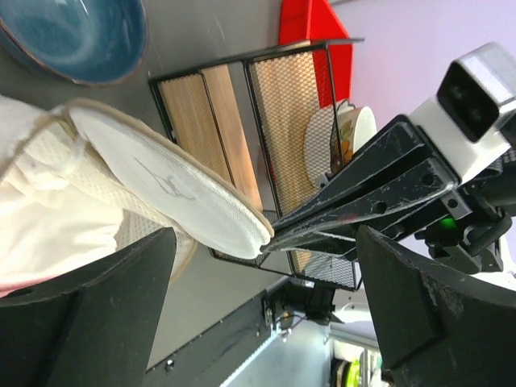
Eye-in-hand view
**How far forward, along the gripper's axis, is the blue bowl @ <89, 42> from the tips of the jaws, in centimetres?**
25.7

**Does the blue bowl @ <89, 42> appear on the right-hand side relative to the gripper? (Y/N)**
N

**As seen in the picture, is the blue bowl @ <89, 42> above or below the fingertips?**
above

